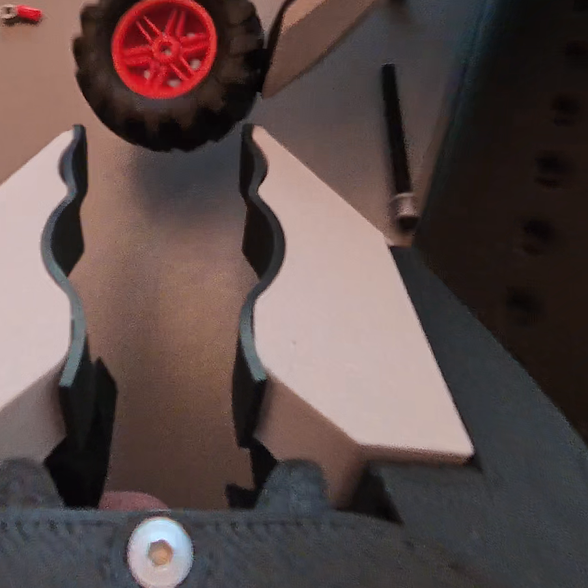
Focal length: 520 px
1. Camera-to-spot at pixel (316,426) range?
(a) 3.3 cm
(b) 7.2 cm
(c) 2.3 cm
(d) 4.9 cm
(b)
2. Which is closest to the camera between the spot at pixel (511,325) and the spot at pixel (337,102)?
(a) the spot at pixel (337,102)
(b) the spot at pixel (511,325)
(b)
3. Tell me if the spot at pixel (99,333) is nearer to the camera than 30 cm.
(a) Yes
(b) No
(a)
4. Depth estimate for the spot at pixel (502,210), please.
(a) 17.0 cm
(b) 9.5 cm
(a)
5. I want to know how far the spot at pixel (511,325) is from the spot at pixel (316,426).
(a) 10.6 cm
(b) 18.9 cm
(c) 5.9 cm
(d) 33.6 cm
(a)
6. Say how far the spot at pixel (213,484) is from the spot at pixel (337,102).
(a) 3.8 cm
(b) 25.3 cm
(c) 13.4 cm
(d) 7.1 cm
(c)
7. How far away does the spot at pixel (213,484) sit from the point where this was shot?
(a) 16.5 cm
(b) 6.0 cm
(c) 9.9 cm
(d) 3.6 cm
(a)
